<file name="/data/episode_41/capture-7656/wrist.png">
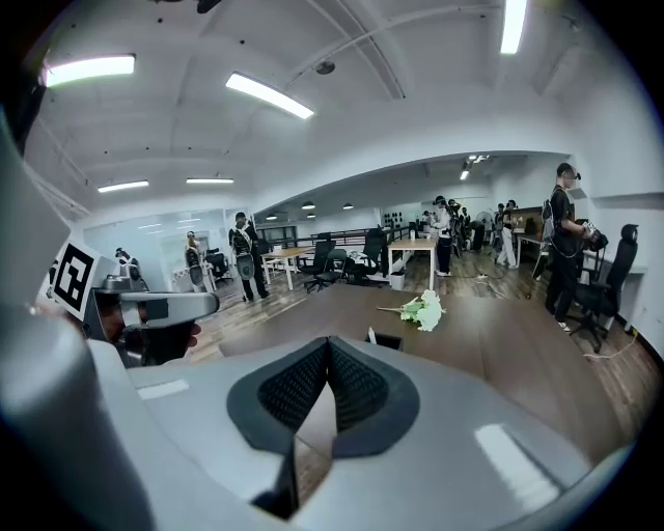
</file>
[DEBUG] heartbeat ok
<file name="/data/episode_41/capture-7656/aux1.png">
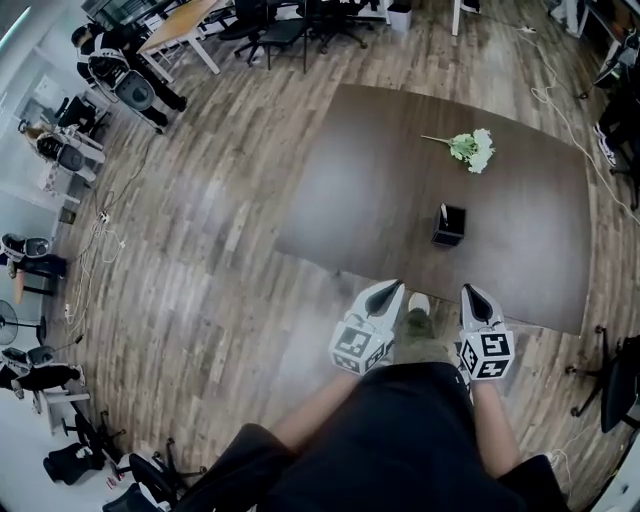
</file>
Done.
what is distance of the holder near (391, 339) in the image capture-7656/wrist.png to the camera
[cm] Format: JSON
{"estimate_cm": 33}

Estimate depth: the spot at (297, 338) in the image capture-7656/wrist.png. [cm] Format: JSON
{"estimate_cm": 55}

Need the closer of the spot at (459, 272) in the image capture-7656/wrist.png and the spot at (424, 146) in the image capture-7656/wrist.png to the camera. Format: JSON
{"estimate": "spot at (424, 146) in the image capture-7656/wrist.png"}

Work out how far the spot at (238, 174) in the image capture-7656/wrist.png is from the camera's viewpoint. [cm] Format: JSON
{"estimate_cm": 454}

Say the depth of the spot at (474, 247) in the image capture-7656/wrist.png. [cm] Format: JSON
{"estimate_cm": 398}

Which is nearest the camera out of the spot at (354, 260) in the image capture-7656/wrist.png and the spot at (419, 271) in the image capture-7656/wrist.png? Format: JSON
{"estimate": "spot at (354, 260) in the image capture-7656/wrist.png"}

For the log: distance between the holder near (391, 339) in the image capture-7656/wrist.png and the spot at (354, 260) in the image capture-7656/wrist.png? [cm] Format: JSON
{"estimate_cm": 239}

